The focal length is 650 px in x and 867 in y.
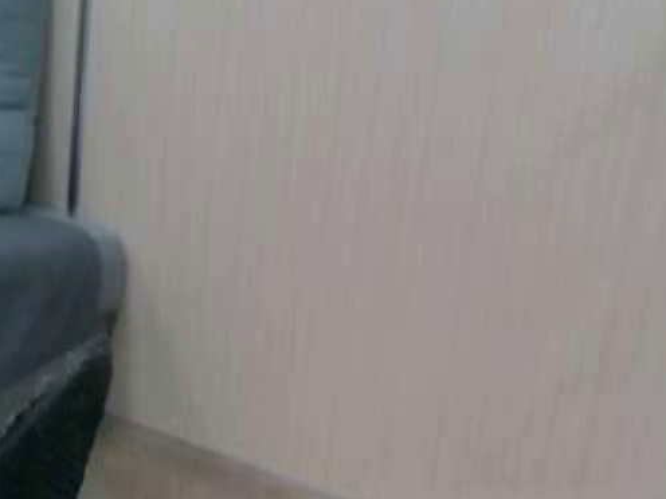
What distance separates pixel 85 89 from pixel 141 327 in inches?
13.82

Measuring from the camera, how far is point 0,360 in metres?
0.956

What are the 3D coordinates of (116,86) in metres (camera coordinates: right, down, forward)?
(-0.398, -0.221, 1.247)

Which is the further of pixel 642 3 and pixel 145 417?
pixel 145 417

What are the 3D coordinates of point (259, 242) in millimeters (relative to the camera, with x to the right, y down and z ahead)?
(-130, -6, 1186)

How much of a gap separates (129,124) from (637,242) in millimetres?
890

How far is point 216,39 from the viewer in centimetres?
118.1

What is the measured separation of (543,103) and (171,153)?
25.60 inches

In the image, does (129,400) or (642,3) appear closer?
(642,3)

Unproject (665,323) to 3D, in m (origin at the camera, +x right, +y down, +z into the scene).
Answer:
(0.510, 0.087, 0.994)

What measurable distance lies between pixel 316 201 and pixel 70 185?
0.501m

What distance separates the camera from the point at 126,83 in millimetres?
1241

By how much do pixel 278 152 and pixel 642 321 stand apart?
2.066 ft

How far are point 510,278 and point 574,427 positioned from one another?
0.210m

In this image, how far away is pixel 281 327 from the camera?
3.892 feet

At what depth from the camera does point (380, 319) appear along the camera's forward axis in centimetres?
113.0

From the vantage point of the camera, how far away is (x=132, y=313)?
1272mm

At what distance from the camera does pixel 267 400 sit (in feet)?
3.947

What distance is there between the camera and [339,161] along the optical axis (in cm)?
113.2

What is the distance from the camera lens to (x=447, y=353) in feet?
3.611
